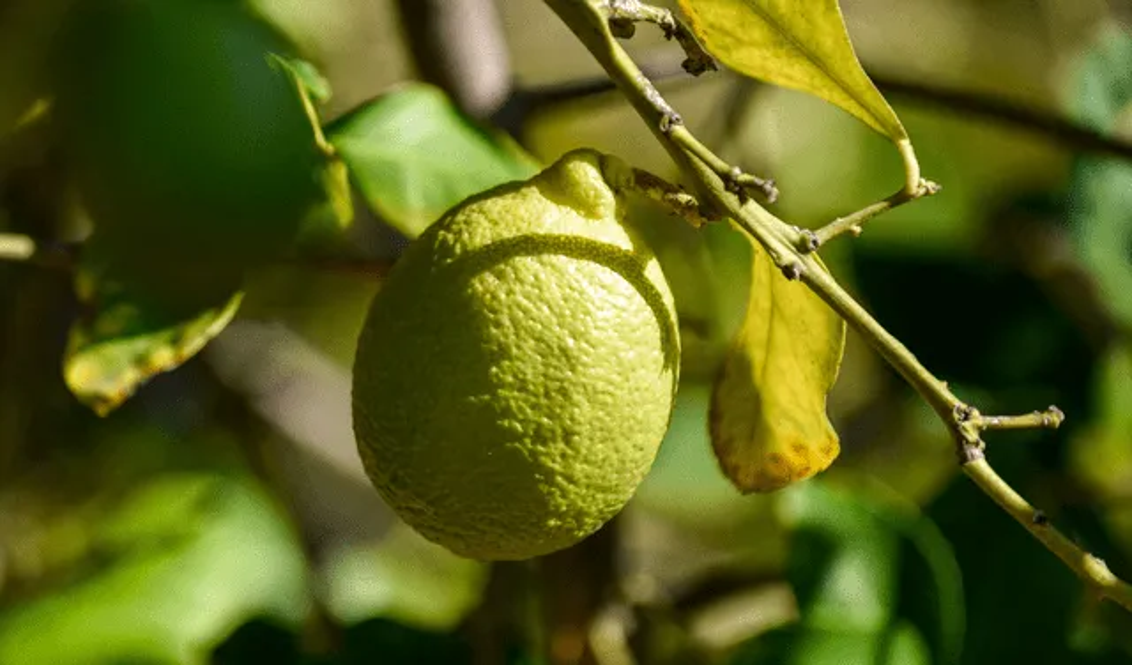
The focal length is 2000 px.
The distance from the camera to the thin twig at pixel (867, 214) comes out to 39.5 cm.
The distance from the camera to the lemon at pixel (517, 366) comes out to 38.6 cm.
The distance from the camera to the spot at pixel (197, 39) comes out to 37.1 cm.
The distance from the camera to the spot at pixel (115, 78) comes out to 36.5 cm.
